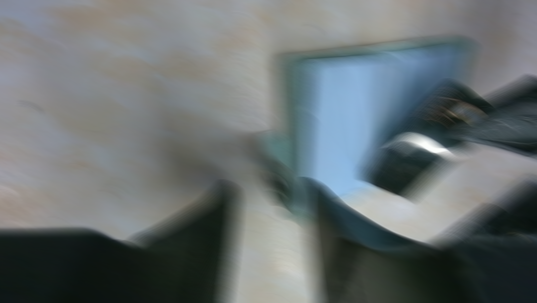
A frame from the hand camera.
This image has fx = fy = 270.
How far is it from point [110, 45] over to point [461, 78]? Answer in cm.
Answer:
around 24.7 centimeters
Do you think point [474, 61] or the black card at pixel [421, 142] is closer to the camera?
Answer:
the black card at pixel [421, 142]
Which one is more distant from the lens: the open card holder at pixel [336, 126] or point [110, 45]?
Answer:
the open card holder at pixel [336, 126]
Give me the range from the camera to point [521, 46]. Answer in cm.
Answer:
around 25.0 centimeters
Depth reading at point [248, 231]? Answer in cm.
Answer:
around 17.0 centimeters
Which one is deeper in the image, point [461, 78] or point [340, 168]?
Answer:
point [461, 78]
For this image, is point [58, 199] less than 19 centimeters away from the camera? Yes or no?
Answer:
yes
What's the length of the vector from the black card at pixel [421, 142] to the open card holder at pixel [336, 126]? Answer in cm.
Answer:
around 6.6 centimeters
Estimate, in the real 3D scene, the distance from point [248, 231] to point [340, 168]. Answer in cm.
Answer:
around 7.2 centimeters
